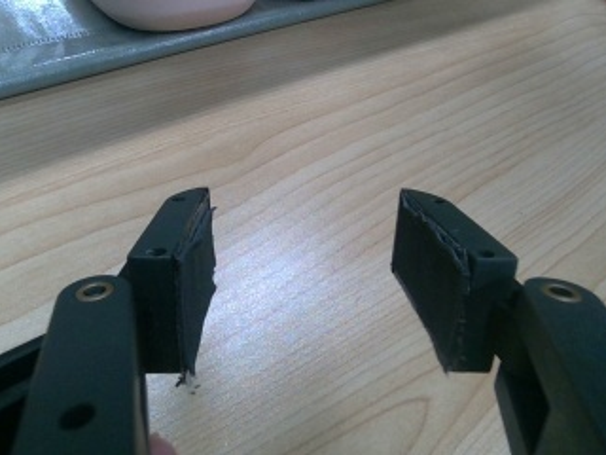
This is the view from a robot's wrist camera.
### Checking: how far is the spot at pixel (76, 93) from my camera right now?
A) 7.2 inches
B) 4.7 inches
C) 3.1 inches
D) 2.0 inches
A)

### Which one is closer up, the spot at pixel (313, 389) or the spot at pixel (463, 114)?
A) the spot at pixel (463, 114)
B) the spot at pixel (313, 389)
B)

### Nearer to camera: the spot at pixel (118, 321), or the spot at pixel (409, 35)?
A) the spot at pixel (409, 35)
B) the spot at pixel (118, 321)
B)

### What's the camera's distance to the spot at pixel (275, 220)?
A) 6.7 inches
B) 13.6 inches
A)

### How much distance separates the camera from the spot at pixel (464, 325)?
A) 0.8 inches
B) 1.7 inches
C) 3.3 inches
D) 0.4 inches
C)

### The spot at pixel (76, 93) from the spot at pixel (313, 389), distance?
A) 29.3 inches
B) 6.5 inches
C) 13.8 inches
B)

